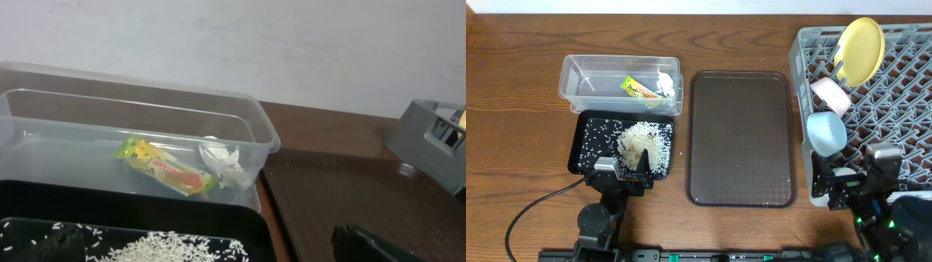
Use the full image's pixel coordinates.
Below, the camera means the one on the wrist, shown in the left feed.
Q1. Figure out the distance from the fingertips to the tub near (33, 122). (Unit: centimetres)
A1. 20.7 centimetres

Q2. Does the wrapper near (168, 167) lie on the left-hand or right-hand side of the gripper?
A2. left

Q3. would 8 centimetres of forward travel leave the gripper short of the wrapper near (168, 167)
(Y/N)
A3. Y

